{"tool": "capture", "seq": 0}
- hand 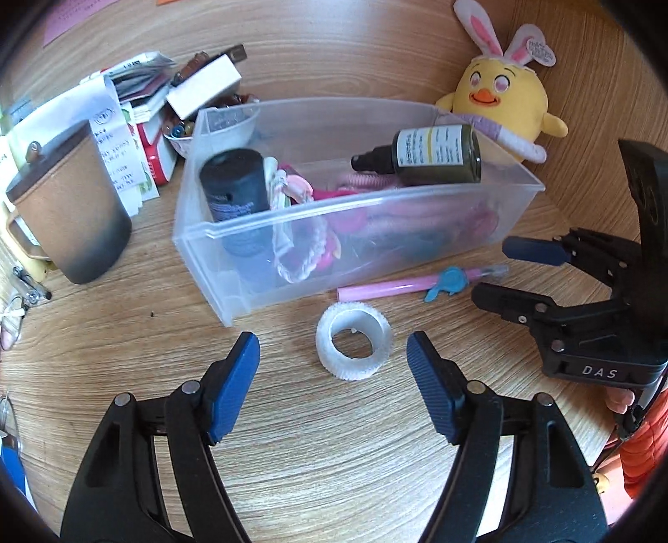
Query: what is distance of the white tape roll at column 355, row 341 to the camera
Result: approximately 147 mm
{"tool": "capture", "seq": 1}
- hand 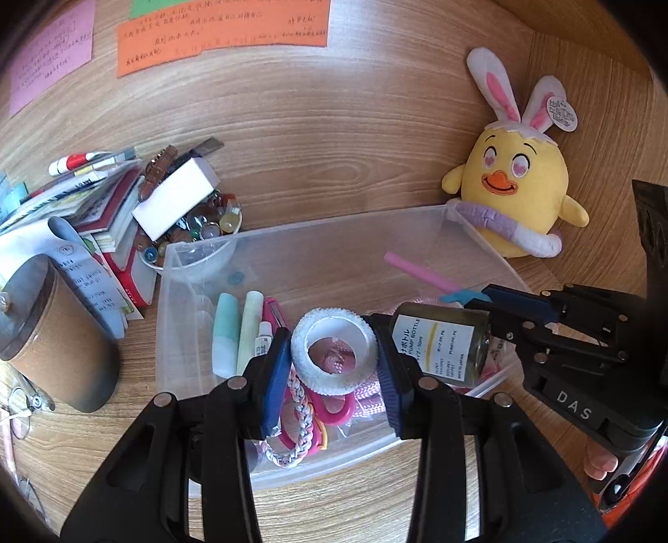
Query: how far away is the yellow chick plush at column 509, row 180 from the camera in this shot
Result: approximately 229 mm
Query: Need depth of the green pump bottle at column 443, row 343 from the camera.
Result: approximately 112 mm
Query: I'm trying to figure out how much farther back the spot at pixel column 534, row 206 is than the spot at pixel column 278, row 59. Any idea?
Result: approximately 38 mm
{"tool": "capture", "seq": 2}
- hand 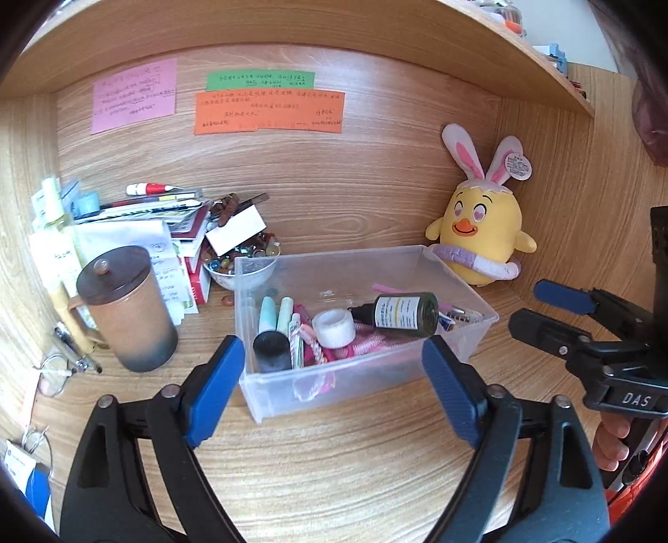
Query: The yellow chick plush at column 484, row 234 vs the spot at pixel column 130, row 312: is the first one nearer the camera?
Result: no
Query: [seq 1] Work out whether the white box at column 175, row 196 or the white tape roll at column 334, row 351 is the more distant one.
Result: the white box
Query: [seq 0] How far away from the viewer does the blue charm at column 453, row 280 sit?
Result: approximately 167 mm
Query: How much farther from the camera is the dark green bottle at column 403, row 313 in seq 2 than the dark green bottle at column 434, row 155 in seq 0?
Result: 81 mm
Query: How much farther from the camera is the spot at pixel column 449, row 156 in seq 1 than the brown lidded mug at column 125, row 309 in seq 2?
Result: 149 mm
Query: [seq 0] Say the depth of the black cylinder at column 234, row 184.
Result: approximately 82 mm
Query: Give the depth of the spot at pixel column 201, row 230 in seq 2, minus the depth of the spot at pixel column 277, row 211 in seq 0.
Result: 187 mm
